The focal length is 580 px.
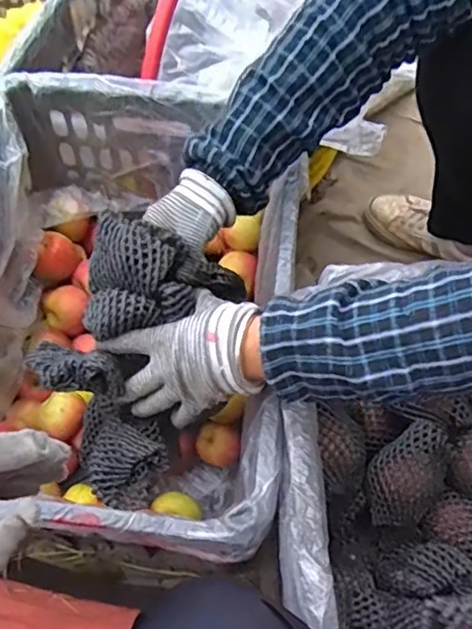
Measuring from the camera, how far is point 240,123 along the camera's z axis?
1.808ft

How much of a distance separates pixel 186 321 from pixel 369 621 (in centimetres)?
30.0

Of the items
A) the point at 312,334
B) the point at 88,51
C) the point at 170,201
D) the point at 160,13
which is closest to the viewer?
the point at 312,334

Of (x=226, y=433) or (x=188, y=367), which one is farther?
(x=226, y=433)

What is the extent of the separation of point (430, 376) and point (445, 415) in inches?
8.80

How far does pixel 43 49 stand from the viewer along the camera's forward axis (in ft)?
2.499

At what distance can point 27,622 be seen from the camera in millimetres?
675

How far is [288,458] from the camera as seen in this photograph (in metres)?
0.485

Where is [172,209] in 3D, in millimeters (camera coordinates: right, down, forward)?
(-59, -94, 552)

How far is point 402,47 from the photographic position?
0.574 meters

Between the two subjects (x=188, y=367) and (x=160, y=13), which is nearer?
(x=188, y=367)

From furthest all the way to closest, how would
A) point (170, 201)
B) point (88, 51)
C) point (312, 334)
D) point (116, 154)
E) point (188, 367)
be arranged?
point (88, 51) → point (116, 154) → point (170, 201) → point (188, 367) → point (312, 334)

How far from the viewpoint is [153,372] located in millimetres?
493

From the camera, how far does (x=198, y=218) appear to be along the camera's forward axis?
1.772 feet

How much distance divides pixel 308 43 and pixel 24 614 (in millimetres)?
706

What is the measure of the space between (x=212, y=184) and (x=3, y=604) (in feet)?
1.873

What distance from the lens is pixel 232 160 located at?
1.805ft

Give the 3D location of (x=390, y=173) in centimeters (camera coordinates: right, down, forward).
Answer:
(25.6, -23.0, 103.5)

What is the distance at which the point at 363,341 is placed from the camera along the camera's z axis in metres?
0.407

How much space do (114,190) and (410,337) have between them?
54.1cm

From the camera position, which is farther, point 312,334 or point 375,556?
point 375,556

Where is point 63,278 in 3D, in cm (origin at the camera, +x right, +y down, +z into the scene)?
(-22.7, -4.5, 76.9)

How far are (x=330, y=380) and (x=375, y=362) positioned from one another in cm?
3.4
